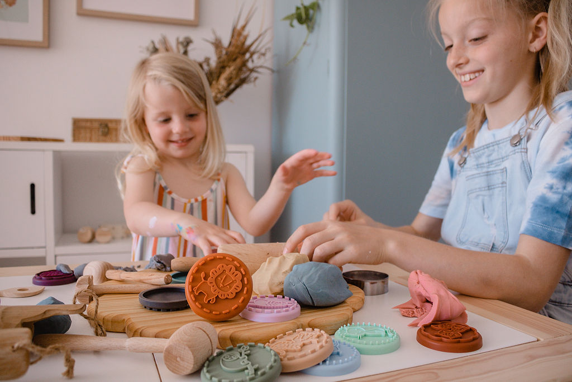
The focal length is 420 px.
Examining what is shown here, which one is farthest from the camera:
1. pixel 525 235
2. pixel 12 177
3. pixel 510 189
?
pixel 12 177

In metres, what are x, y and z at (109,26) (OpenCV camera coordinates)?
(-0.86, -0.80, 2.04)

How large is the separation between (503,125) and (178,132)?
84 cm

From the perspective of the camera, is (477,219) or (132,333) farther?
(477,219)

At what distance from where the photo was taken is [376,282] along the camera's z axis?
2.07 ft

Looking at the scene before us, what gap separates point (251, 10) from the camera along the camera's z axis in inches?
86.7

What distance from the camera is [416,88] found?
1792mm

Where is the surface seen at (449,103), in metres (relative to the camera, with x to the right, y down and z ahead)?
(0.73, -0.39, 1.85)

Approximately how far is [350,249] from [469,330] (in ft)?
0.74

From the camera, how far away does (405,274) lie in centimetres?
78

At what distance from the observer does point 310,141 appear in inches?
74.4

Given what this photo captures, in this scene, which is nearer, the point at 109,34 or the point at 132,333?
the point at 132,333

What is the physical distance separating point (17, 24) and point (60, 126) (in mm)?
478

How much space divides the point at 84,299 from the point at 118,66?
1.84 meters

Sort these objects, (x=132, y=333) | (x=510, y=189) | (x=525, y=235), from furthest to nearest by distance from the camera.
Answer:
(x=510, y=189) → (x=525, y=235) → (x=132, y=333)

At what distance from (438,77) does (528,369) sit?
5.36ft

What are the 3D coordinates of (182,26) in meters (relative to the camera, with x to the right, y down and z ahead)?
(-0.53, -0.84, 2.12)

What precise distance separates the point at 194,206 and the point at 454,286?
848 millimetres

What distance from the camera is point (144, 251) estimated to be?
1.25 meters

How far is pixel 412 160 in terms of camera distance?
1799 millimetres

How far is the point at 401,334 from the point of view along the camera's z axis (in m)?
0.47

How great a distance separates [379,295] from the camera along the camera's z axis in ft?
2.08

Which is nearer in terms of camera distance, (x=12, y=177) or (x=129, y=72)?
(x=12, y=177)
